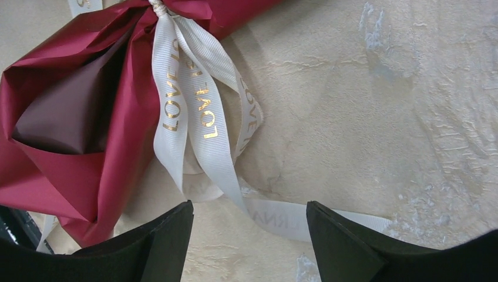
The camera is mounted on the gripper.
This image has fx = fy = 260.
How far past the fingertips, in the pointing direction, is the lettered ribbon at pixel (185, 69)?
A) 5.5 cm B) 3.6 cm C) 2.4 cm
A
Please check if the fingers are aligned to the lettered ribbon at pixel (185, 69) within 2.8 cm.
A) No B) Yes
A
